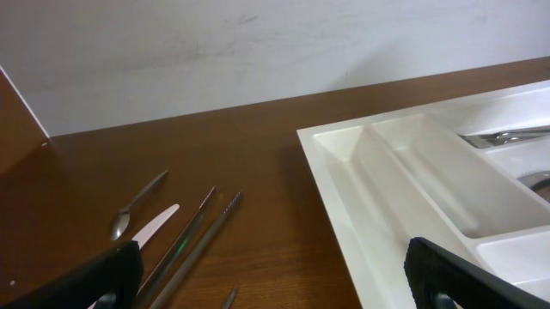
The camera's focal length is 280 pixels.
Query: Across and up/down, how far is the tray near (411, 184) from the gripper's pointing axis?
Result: right 5.4 inches, down 3.1 inches
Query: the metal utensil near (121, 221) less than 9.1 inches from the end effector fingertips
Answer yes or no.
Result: no
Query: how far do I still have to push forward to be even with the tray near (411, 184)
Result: 6.7 inches
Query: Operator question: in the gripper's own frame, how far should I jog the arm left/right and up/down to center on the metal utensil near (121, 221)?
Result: left 8.0 inches, down 6.6 inches
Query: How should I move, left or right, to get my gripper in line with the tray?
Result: right
